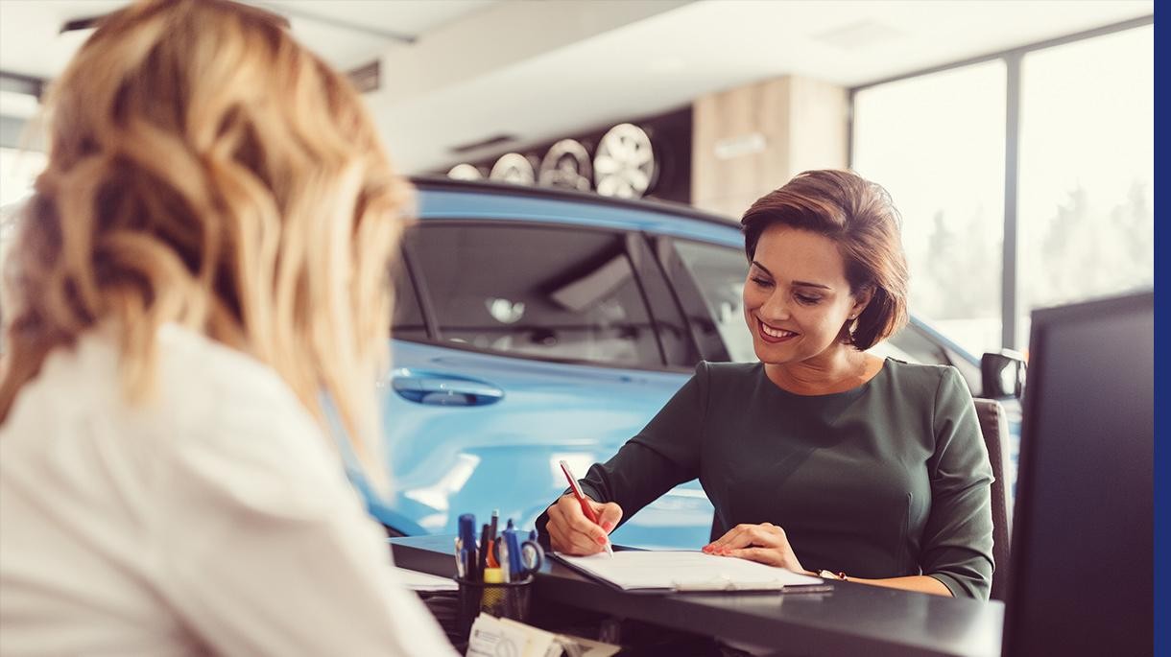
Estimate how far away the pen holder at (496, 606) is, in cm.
112.4
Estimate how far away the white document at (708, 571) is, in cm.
117.1
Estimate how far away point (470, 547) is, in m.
1.134
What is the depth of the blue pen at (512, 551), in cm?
113.6
